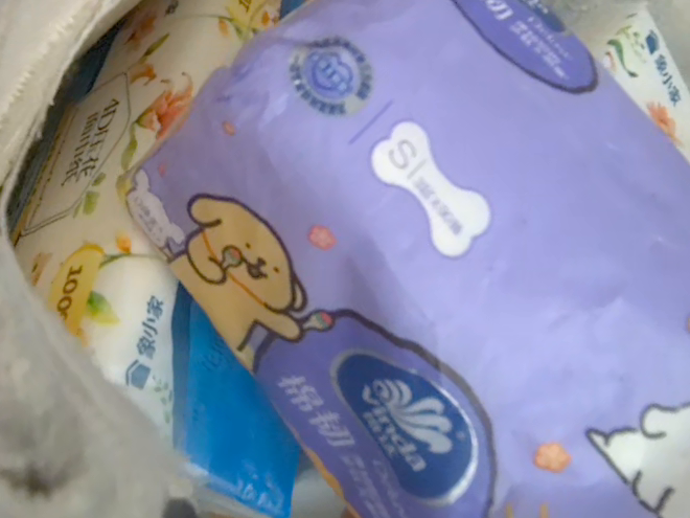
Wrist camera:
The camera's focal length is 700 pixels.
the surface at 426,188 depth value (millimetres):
131
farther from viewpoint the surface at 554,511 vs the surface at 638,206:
surface at 638,206
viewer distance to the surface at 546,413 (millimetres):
134
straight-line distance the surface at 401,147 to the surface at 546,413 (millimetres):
47
